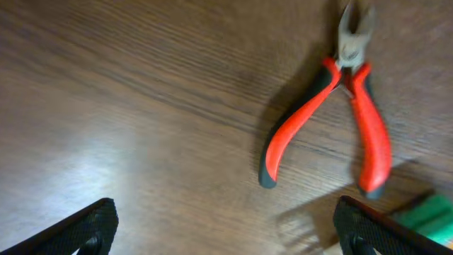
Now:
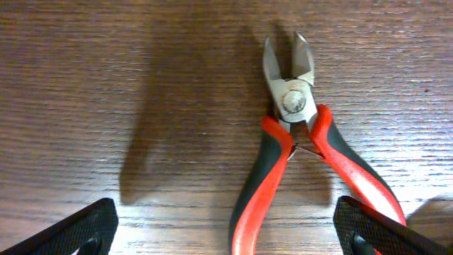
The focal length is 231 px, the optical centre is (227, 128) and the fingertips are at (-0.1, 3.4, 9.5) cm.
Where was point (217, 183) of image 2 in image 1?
[271, 100]
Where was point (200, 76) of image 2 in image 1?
[292, 20]
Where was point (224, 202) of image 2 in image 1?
[270, 116]
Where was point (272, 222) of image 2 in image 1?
[297, 143]
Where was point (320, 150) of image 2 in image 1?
[353, 92]
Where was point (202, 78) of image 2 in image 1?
[293, 22]
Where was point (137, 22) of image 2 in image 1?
out of view
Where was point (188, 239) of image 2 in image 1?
[232, 136]
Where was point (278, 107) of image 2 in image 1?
[338, 52]
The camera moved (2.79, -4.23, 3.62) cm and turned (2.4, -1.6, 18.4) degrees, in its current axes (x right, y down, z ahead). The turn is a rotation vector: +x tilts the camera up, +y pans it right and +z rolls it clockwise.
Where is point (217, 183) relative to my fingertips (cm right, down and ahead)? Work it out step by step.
Match in image 1: (271, 100)
Lens distortion: small
Without the rotation = (271, 100) rotated by (-2.4, 1.6, -18.4) degrees = (268, 96)
Shift in y = 96 - 183 = -87 px
Pixels from centre = 96 - 128 = -32 px
Depth = (focal length · move down - pixels from centre · move ahead) / shift = (231 · (-4.23) - (-32) · 3.62) / (-87) = (-977.13 - (-115.84)) / (-87) = -861.29 / (-87) = 9.9 cm
Right of the camera = (x - centre x) · depth / focal length = (217 - 227) · 9.9 / 231 = -0.4 cm
Down from the camera = (y - centre y) · depth / focal length = (183 - 128) · 9.9 / 231 = 2.4 cm
From the fingertips = (right, down, depth) - fingertips = (-0.4, 2.4, 9.9) - (-0.1, 3.4, 9.5) = (-0.3, -1.0, 0.4) cm
Would the fingertips close on that exact spot? maybe
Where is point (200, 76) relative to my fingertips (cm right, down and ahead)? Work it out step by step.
Match in image 1: (292, 20)
Lens distortion: small
Without the rotation = (292, 20) rotated by (-2.4, 1.6, -18.4) degrees = (262, 15)
Shift in x = 262 - 200 = 62 px
Pixels from centre = 262 - 227 = 35 px
Depth = (focal length · move right - pixels from centre · move ahead) / shift = (231 · 2.79 - 35 · 3.62) / 62 = (644.49 - 126.7) / 62 = 517.79 / 62 = 8.4 cm
Right of the camera = (x - centre x) · depth / focal length = (200 - 227) · 8.4 / 231 = -1.0 cm
Down from the camera = (y - centre y) · depth / focal length = (76 - 128) · 8.4 / 231 = -1.9 cm
From the fingertips = (right, down, depth) - fingertips = (-1.0, -1.9, 8.4) - (-0.1, 3.4, 9.5) = (-0.9, -5.3, -1.1) cm
Would the fingertips close on that exact spot? no
